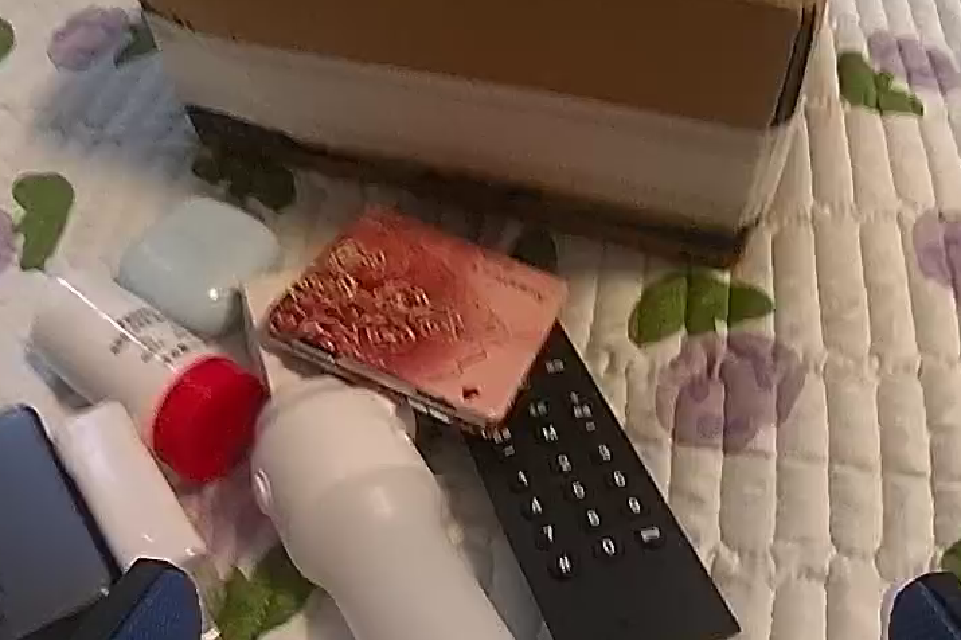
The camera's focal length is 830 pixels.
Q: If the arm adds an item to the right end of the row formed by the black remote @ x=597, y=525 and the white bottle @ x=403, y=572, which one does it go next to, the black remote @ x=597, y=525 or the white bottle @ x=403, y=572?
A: The black remote.
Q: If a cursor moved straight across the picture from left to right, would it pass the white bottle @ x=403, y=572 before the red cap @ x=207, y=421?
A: No.
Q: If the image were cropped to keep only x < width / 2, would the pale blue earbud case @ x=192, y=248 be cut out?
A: No.
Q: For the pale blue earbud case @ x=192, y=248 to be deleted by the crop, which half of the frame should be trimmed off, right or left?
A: Left.
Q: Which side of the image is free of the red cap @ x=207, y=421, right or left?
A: Right.
